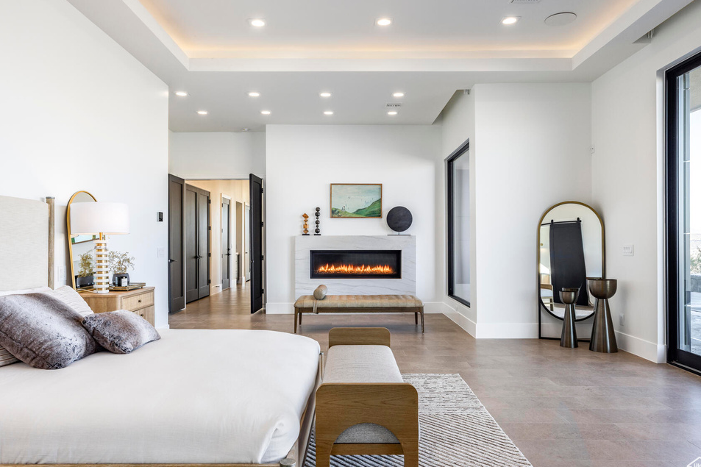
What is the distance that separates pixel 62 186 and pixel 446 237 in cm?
500

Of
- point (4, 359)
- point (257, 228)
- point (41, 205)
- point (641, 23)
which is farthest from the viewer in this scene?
point (257, 228)

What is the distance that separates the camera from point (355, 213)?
6.79 m

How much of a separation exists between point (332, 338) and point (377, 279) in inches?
156

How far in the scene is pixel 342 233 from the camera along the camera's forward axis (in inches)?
268

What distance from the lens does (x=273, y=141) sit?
6.75m

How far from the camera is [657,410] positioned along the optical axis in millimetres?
2818

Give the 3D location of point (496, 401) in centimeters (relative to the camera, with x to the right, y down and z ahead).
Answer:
(100, 116, 297)

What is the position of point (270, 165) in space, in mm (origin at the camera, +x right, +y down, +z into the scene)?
(-1259, -1071, 6745)

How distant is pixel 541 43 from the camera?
4.63 meters

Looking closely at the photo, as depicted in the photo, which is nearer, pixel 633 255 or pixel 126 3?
pixel 126 3

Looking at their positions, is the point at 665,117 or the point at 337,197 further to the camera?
the point at 337,197

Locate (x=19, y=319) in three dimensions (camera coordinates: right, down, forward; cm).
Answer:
(-146, 38, 187)

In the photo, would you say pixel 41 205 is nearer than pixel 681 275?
Yes

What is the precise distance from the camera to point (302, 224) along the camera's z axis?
267 inches

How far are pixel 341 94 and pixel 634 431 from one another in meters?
4.39

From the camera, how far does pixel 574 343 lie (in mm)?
4545

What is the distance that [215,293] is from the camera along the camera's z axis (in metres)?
9.11

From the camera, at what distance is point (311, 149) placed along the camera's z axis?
6783 millimetres

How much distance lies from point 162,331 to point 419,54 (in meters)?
3.82

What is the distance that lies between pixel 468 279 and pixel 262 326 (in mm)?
2785

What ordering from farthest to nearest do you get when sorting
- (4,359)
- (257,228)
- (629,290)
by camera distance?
(257,228) → (629,290) → (4,359)

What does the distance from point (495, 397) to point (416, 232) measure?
13.0ft
